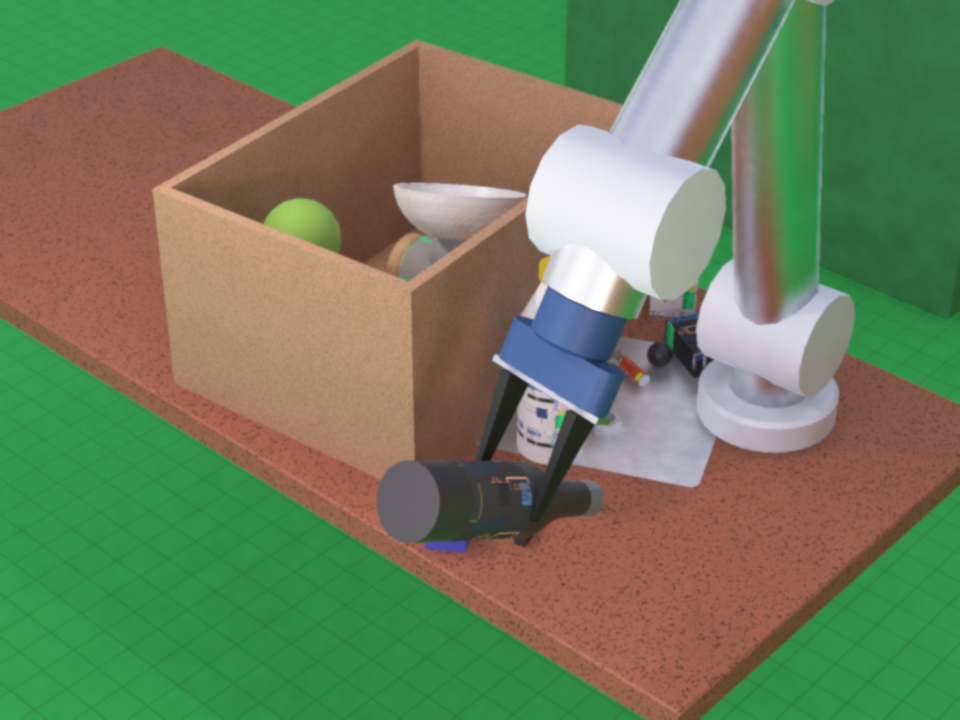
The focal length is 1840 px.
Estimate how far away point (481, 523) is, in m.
1.357
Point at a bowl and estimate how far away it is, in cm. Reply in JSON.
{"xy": [453, 209], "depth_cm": 173.2}
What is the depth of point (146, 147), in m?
2.223
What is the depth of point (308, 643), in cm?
242.8
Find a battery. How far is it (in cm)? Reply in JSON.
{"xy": [630, 368], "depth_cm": 181.8}
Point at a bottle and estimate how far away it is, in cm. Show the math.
Position in the image: (474, 500)
Opposite edges: (490, 461), (490, 539)
Size in the image = 539 − 461 = 78 px
Physical size ≈ 5.8 cm
Depth = focal length × physical size ÷ size in the image = 1840 × 5.8 ÷ 78 = 136.8 cm
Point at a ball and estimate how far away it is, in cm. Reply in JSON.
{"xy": [659, 354], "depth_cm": 182.5}
